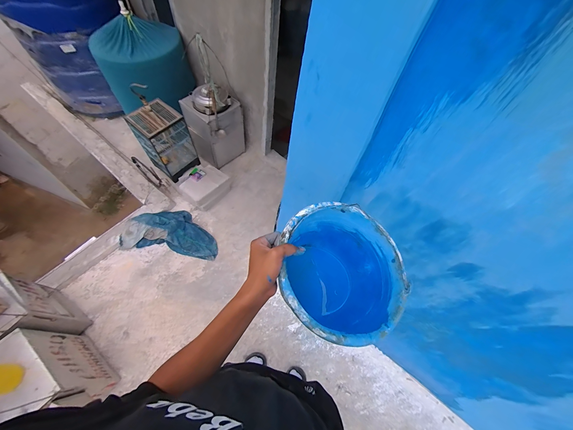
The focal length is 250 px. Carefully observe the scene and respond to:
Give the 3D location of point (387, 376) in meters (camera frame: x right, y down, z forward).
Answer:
(0.558, 0.890, 1.364)

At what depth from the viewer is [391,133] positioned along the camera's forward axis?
1.678 feet

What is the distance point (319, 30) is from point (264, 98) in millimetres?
1257

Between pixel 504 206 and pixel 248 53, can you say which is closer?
pixel 504 206

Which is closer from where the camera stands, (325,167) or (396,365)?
(325,167)

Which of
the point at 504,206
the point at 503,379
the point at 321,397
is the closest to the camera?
the point at 504,206

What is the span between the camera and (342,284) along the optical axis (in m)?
0.563

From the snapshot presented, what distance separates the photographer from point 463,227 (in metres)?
0.542

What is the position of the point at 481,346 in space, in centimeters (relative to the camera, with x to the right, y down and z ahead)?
(62.1, 41.9, 78.9)

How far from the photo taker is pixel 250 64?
1.575 metres

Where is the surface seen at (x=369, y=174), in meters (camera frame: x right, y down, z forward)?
(0.207, -0.101, 0.617)

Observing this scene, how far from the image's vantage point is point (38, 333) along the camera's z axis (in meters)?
1.040

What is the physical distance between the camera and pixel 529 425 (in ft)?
2.685

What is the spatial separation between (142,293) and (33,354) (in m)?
0.548

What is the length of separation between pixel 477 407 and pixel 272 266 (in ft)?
4.241

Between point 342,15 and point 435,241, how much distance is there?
1.727 ft

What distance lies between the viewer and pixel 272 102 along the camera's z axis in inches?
66.67

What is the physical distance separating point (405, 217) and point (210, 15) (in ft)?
5.502

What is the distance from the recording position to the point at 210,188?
1730 millimetres

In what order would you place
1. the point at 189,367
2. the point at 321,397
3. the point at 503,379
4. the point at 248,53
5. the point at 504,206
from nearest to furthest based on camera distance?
1. the point at 189,367
2. the point at 504,206
3. the point at 321,397
4. the point at 503,379
5. the point at 248,53

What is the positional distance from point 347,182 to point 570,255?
445mm

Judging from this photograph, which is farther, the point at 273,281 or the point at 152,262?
the point at 152,262

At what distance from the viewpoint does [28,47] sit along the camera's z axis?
177.6 cm
